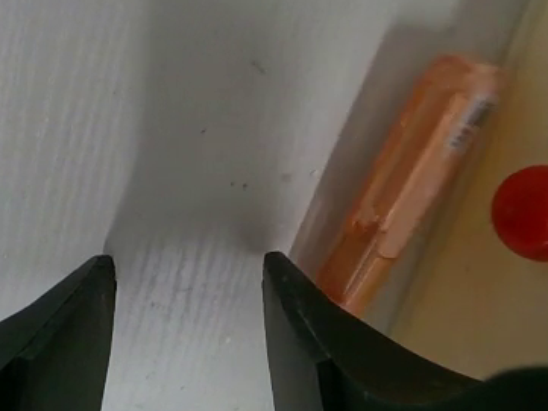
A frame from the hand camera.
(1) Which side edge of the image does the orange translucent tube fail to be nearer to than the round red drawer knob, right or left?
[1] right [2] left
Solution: 1
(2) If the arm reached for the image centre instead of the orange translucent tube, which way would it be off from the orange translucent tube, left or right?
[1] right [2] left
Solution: 2
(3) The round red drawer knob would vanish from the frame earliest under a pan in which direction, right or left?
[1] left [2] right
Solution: 1
